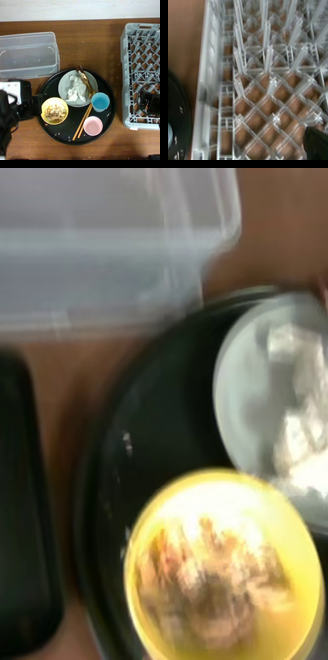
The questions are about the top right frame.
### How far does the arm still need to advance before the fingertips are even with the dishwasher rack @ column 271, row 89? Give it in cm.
14.8 cm

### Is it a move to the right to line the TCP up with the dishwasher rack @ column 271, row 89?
yes

